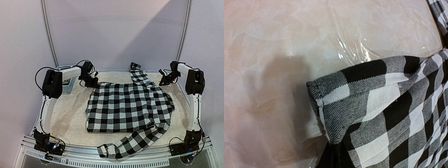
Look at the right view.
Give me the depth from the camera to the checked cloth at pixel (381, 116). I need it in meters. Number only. 0.106
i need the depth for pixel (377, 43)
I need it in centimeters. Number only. 11.5
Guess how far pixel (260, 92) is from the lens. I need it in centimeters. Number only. 7.9
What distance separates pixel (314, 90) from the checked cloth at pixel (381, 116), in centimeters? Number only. 7.1
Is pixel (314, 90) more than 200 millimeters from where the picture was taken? No.
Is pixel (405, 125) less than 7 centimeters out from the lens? No.
